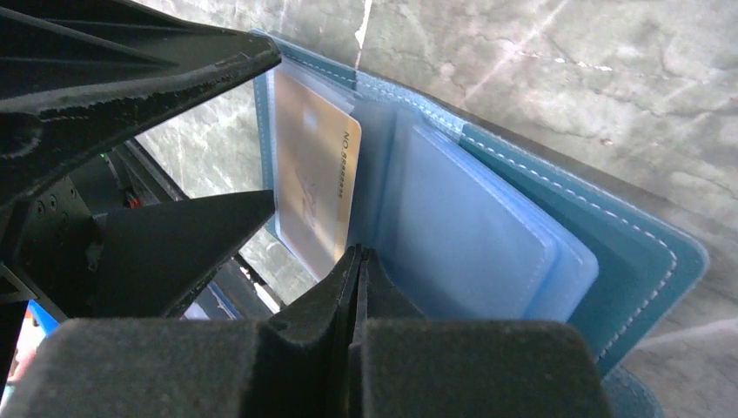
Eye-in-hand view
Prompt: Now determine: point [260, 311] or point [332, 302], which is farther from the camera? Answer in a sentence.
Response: Point [260, 311] is more distant.

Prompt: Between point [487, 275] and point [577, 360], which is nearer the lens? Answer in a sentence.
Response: That's point [577, 360].

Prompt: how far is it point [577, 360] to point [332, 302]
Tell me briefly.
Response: Close to 6.4cm.

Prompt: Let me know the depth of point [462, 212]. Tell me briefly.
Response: 10.9cm from the camera.

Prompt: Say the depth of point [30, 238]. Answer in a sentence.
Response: It's 11.9cm away.

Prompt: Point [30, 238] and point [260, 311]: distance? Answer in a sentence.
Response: They're about 16.6cm apart.

